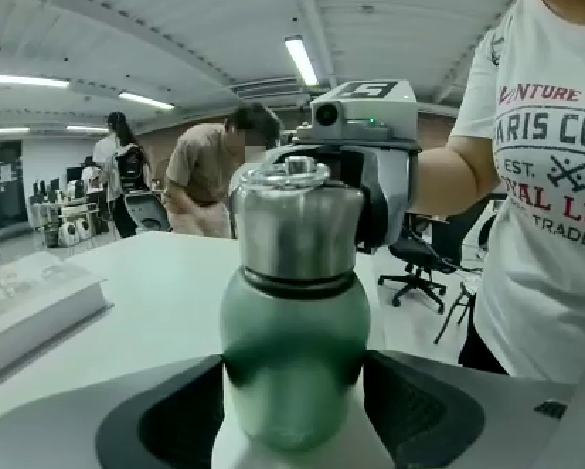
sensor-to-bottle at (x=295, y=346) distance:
0.2 feet
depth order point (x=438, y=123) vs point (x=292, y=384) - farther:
point (x=438, y=123)
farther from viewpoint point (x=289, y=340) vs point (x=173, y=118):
point (x=173, y=118)
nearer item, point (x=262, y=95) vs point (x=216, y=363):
point (x=216, y=363)
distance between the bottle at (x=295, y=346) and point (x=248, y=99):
16.1 feet
